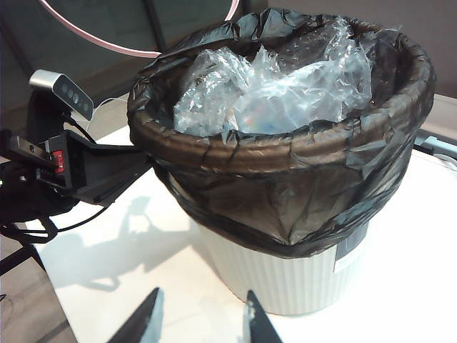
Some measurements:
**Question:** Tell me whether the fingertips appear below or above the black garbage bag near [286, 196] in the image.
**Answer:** below

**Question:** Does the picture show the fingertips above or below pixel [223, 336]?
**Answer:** above

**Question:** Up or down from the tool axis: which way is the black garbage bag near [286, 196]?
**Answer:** down

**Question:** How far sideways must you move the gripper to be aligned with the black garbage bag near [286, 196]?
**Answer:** 4.1cm to the right

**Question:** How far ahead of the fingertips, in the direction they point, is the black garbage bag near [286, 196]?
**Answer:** 10.7cm

